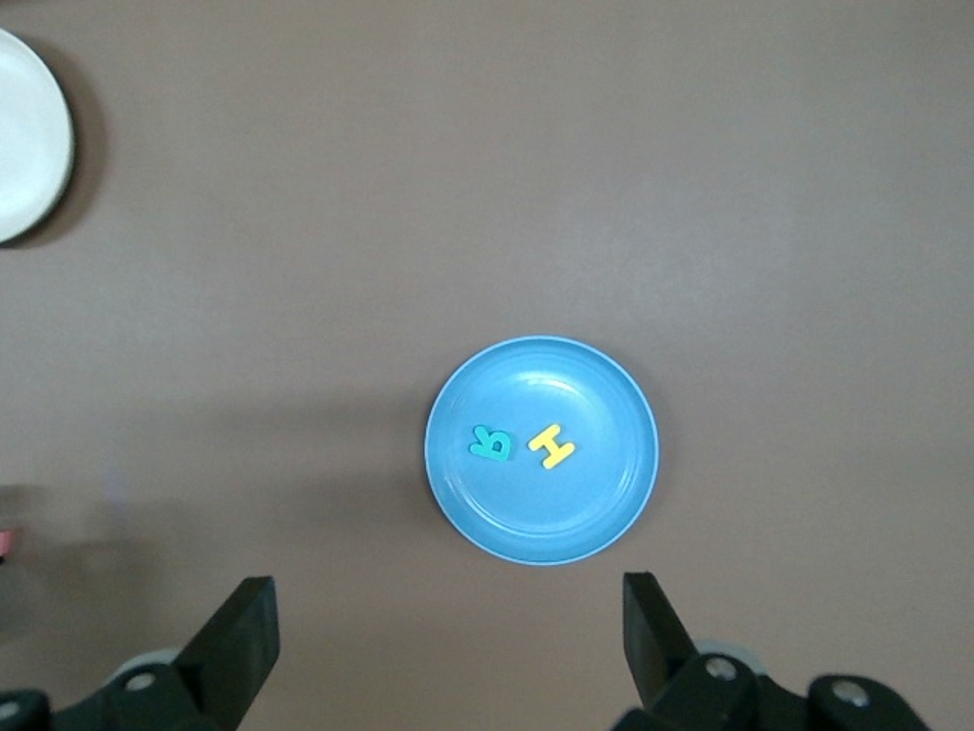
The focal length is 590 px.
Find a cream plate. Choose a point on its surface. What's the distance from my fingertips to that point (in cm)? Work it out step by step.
Where the fingertips would meet: at (451, 582), depth ≈ 16.4 cm
Cream plate: at (25, 134), depth ≈ 53.9 cm
Forward = object depth - fingertip depth = 53.9 - 16.4 = 37.5 cm
Right of the fingertips ≈ -41.9 cm
Down from the fingertips ≈ -27.5 cm
Total distance = √(forward² + right² + down²) = √(37.5² + (-41.9)² + (-27.5)²) = 62.6 cm
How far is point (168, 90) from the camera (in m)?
0.530
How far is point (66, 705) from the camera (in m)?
0.577
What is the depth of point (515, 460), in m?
0.519
